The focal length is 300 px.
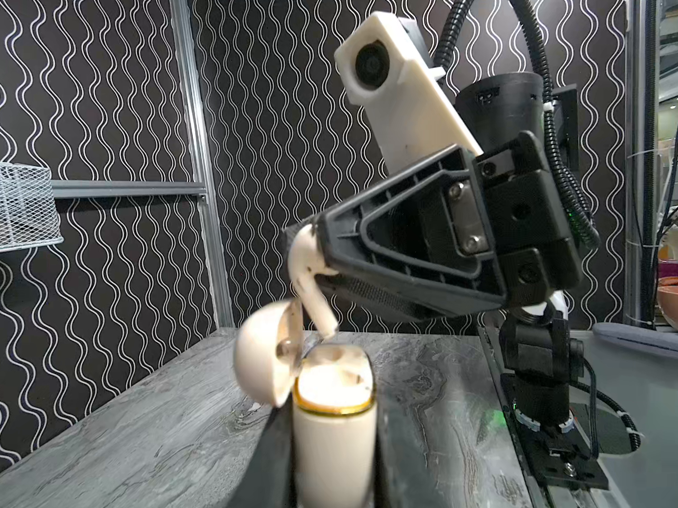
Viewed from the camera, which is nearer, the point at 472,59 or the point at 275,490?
the point at 275,490

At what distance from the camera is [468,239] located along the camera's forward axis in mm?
124

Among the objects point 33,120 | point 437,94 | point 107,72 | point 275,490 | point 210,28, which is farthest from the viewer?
point 210,28

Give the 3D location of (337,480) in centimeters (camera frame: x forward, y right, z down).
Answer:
(7.1, -0.1, 4.8)

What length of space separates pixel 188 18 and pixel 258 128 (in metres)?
0.366

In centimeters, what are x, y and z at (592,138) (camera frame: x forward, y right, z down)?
(58.5, 50.3, -21.6)

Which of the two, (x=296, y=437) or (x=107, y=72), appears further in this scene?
(x=107, y=72)

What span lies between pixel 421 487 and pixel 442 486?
1.234ft

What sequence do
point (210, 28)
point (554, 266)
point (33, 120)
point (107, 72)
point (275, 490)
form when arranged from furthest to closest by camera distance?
point (210, 28) → point (107, 72) → point (33, 120) → point (554, 266) → point (275, 490)

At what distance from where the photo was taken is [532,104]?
0.189 m

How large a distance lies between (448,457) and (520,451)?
0.296ft

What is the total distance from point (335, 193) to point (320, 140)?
0.132 metres

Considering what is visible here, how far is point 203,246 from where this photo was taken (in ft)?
2.965

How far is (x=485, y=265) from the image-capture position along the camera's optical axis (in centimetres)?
12.1

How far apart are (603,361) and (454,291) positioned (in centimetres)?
64.0

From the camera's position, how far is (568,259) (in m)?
0.118

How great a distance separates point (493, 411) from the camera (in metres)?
0.466

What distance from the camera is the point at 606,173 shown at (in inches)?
23.18

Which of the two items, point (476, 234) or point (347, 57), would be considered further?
point (347, 57)

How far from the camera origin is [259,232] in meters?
0.877

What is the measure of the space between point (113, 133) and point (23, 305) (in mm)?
370

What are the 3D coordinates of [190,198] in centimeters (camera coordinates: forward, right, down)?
(86.2, -43.1, -15.2)

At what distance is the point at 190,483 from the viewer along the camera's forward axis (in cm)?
40.4
